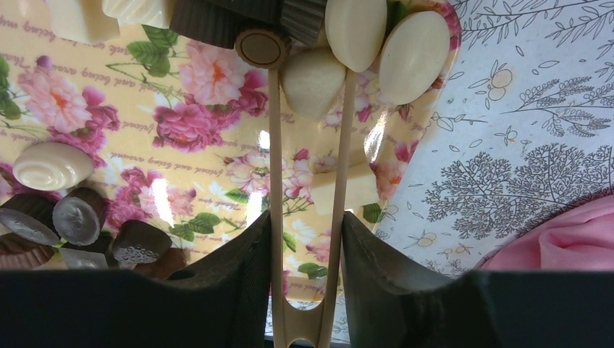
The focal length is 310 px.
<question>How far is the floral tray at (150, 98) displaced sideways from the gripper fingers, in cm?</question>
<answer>Close to 7.8 cm to the left.</answer>
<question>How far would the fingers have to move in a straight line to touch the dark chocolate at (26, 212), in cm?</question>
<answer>16.1 cm away.</answer>
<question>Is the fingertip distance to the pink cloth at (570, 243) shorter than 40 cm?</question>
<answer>Yep.</answer>
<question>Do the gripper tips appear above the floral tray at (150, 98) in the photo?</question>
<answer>Nope.</answer>
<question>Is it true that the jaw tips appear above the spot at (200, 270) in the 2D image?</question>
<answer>Yep.</answer>
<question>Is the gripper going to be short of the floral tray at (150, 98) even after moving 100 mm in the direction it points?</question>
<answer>Nope.</answer>
